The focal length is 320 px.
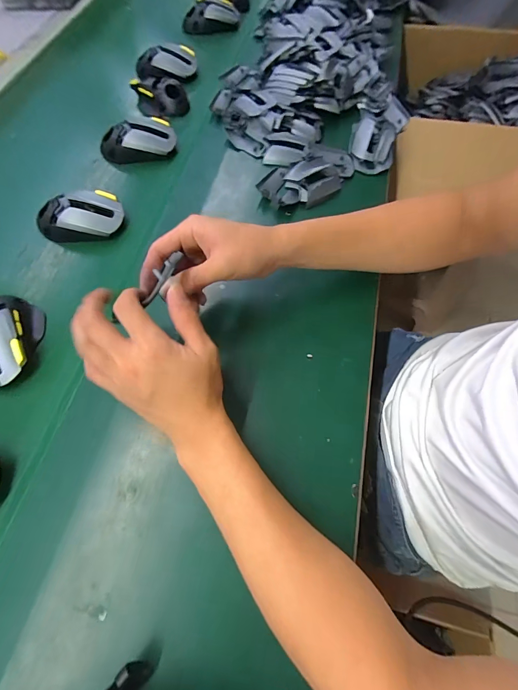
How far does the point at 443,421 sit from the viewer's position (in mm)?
335

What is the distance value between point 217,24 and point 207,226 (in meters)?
0.657

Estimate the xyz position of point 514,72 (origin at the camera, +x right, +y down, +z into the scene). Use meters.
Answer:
(0.583, -0.622, 0.739)

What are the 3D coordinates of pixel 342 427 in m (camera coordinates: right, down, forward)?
(0.087, 0.086, 0.340)

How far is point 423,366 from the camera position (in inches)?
15.54

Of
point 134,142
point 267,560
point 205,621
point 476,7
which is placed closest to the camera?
point 267,560

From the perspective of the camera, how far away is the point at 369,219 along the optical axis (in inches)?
13.44

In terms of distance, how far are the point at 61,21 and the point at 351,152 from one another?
79.3 cm

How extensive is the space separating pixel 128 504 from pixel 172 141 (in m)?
0.503

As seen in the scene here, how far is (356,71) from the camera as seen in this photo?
0.554m

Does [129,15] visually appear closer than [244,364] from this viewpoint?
No

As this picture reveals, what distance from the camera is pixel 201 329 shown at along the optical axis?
10.39 inches

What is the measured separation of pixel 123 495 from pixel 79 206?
35.5 centimetres

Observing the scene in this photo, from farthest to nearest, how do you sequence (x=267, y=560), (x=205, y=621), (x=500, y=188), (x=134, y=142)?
(x=134, y=142) → (x=500, y=188) → (x=205, y=621) → (x=267, y=560)

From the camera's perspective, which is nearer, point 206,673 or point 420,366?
point 206,673

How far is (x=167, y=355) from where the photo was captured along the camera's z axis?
0.244 m

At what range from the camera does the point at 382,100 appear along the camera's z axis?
546mm

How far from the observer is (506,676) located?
173 mm

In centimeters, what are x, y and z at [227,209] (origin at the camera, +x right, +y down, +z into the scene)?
(-4.4, -19.3, 46.1)

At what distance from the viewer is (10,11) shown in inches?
28.58

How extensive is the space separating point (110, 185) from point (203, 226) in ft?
0.933

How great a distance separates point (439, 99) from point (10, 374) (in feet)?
3.282
